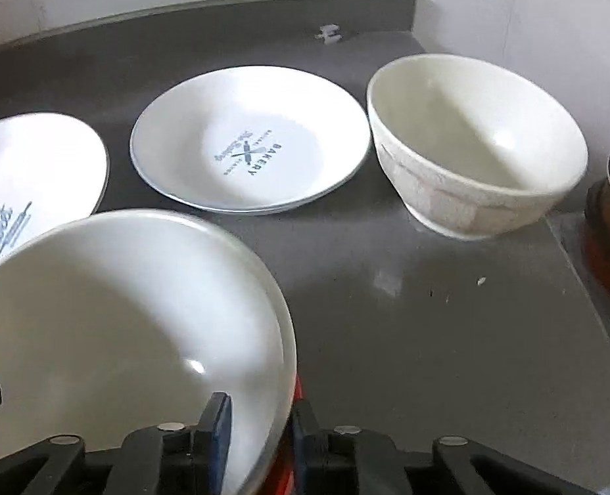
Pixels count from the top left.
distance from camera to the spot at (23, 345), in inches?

6.9 inches

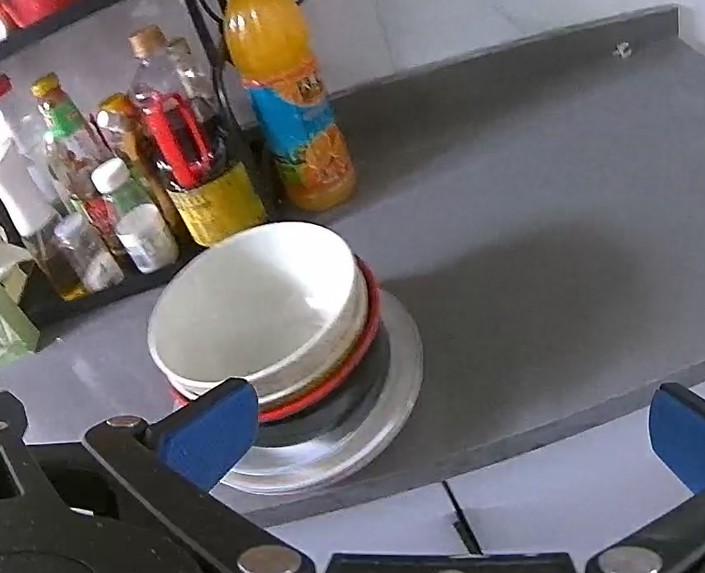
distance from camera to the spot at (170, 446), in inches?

4.0 inches

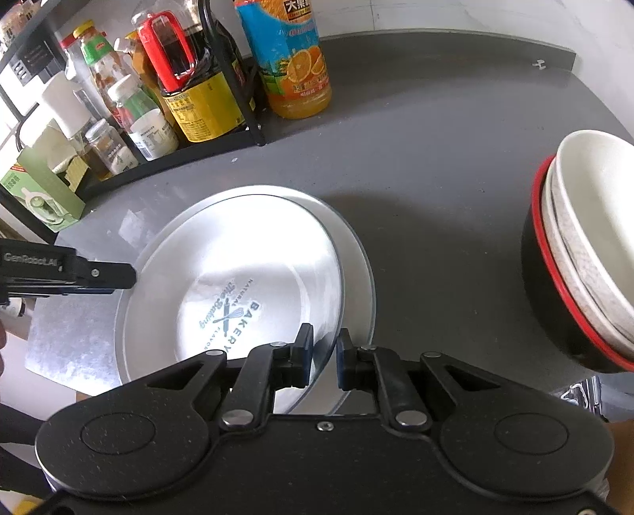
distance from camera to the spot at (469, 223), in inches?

9.1 inches

